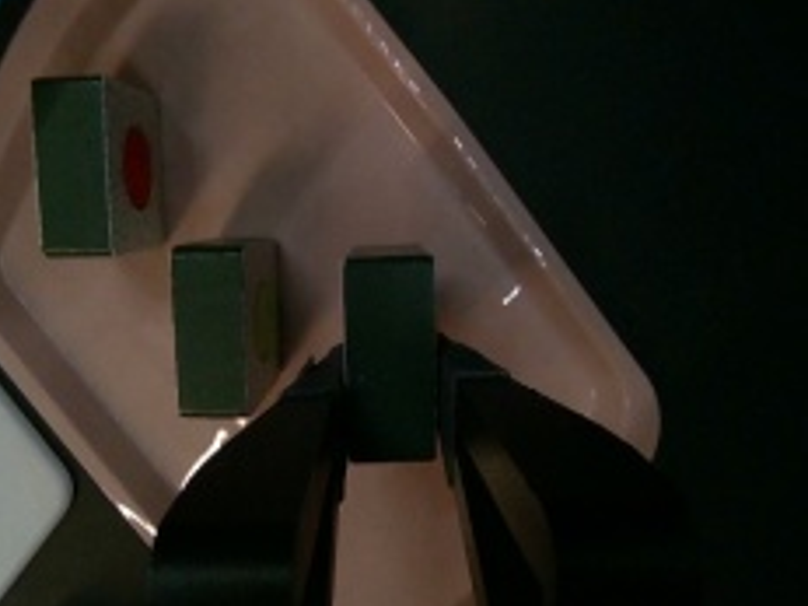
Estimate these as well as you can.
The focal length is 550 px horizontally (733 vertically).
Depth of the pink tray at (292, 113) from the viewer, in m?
0.170 m, roughly.
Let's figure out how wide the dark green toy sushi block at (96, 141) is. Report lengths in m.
Something like 0.034 m.
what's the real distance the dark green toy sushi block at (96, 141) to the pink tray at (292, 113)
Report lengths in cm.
Straight line: 5.7 cm.
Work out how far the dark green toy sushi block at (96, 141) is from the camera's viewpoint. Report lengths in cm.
14.3 cm, roughly.
